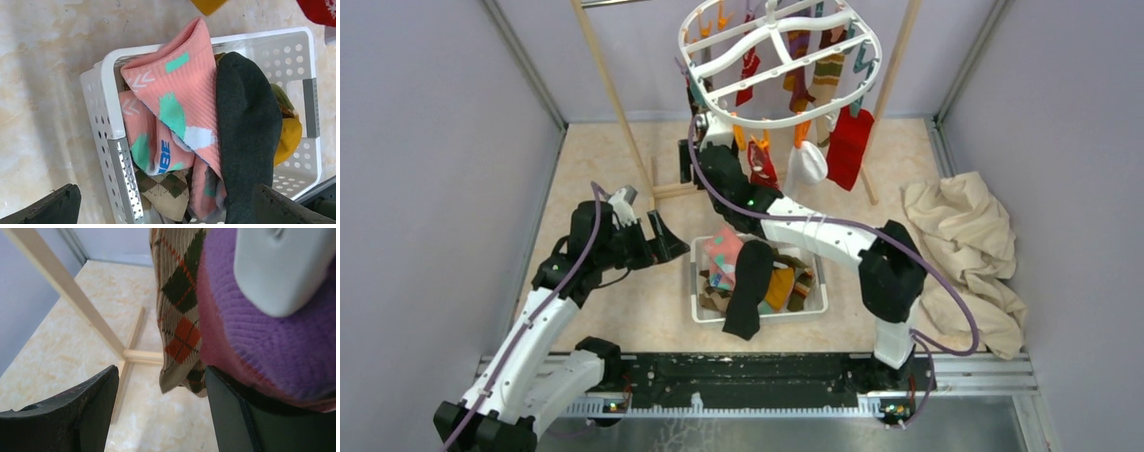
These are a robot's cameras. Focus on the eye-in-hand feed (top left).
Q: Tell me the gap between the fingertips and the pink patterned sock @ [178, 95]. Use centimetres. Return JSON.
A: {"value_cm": 14.6}
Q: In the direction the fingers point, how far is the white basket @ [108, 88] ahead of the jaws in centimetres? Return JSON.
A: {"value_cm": 9.6}
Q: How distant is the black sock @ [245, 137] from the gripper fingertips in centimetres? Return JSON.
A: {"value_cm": 17.1}
